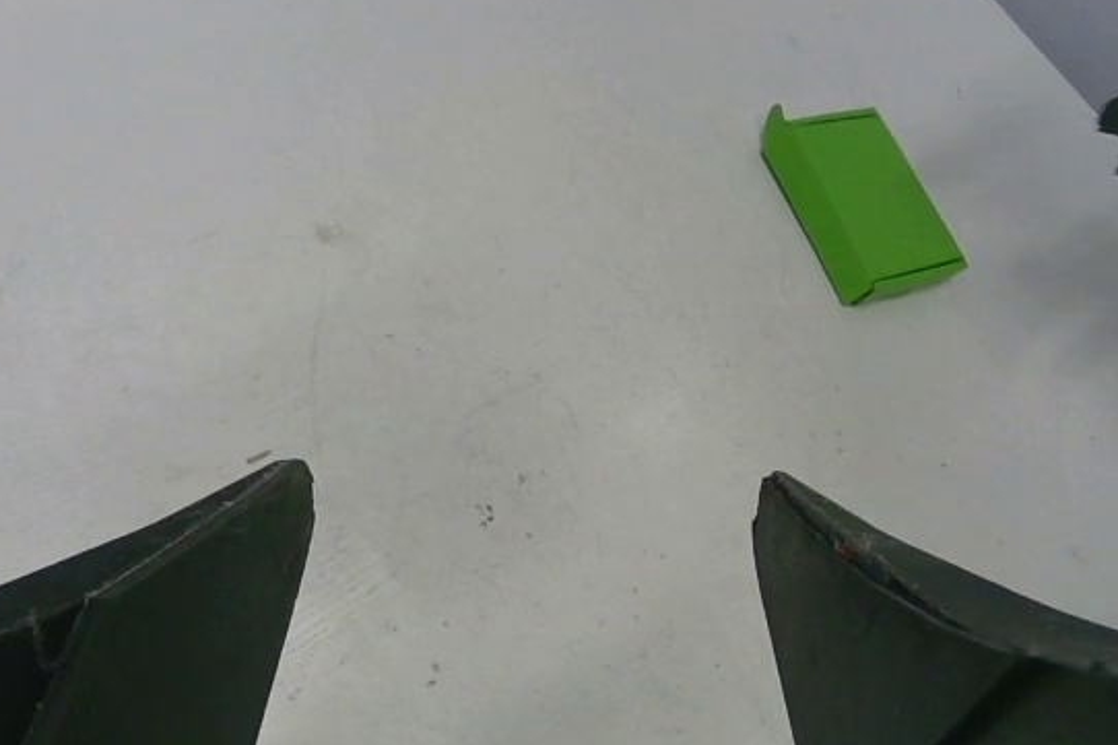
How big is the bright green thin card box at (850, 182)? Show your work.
Physical size ~ 13.0 cm
Edges: (815, 116), (908, 290)
Size in the image = sqrt((908 - 815)**2 + (290 - 116)**2) = 197 px
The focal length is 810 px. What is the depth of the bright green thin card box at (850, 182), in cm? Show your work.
Distance = focal length * physical size / size in the image = 810 * 13.0 / 197 = 53.5 cm
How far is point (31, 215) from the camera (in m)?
0.397
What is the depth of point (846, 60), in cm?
61.1
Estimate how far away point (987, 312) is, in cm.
54.7
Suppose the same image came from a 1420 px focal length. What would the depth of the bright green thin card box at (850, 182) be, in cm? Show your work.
Distance = focal length * physical size / size in the image = 1420 * 13.0 / 197 = 93.7 cm
